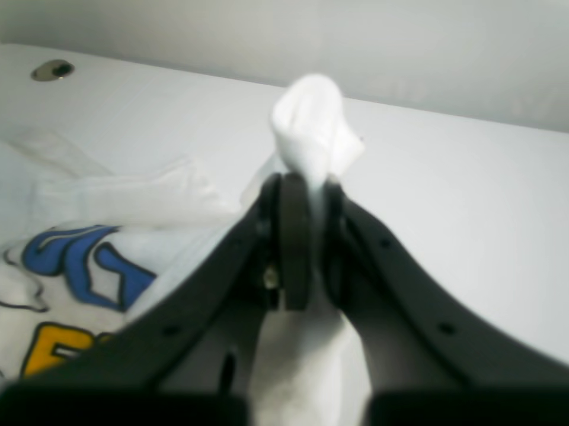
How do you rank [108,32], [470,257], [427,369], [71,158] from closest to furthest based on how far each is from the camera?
[427,369] < [470,257] < [71,158] < [108,32]

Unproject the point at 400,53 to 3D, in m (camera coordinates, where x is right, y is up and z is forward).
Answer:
(0.189, 0.258, 0.510)

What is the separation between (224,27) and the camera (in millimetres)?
576

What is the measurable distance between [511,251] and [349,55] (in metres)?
0.394

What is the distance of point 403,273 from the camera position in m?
0.070

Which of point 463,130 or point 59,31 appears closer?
point 463,130

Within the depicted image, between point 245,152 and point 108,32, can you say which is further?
point 108,32

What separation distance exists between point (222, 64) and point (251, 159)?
0.286 meters

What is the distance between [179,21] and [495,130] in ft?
1.857

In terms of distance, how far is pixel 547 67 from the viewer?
1.505 ft

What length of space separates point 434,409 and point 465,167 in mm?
445

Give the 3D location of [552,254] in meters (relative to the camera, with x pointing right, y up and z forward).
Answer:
(0.286, -0.045, 0.322)

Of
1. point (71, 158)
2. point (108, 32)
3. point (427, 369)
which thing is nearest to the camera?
point (427, 369)

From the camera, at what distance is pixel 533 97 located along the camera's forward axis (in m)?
0.491

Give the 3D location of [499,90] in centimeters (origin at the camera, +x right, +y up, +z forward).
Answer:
(35.1, 20.0, 49.9)

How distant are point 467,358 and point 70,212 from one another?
16.41 inches

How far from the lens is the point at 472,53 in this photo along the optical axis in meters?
0.479

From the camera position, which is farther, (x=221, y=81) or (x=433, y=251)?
(x=221, y=81)

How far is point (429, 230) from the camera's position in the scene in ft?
1.121

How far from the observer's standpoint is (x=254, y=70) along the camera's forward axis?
61.1 centimetres

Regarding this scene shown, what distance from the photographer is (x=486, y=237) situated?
336 mm

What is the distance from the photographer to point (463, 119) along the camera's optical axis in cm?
49.0

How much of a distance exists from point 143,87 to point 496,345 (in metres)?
0.619
